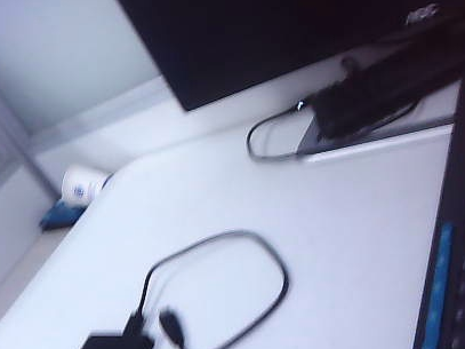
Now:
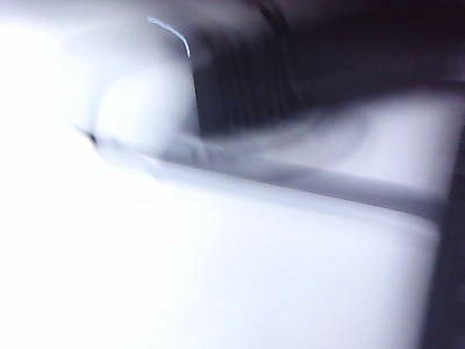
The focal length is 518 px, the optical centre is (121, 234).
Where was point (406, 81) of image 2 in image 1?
[435, 65]
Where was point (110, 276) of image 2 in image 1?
[283, 205]
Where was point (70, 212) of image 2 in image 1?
[248, 189]
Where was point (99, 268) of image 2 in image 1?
[276, 204]
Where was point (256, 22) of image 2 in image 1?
[342, 63]
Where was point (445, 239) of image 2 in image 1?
out of view
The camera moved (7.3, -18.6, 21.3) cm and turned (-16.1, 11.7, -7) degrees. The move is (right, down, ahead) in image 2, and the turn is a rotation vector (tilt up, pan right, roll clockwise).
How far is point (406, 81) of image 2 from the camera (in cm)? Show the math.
Same point in image 1: (435, 65)
Lens distortion: small
Without the rotation = (435, 65) rotated by (16.1, -11.7, 7) degrees = (360, -51)
Disparity in y = -51 − 81 = -132 px
Pixels from centre = -51 − 234 = -285 px
Depth = (focal length × move down − pixels from centre × move ahead) / disparity = (518 × (-18.6) − (-285) × 21.3) / (-132) = (-9634.8 − (-6070.5)) / (-132) = -3564.3 / (-132) = 27.0 cm
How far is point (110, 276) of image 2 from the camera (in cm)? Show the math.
Same point in image 1: (283, 205)
Lens distortion: small
Without the rotation = (283, 205) rotated by (16.1, -11.7, 7) degrees = (189, 71)
Disparity in y = 71 − 276 = -205 px
Pixels from centre = 71 − 234 = -163 px
Depth = (focal length × move down − pixels from centre × move ahead) / disparity = (518 × (-18.6) − (-163) × 21.3) / (-205) = (-9634.8 − (-3471.9)) / (-205) = -6162.9 / (-205) = 30.1 cm
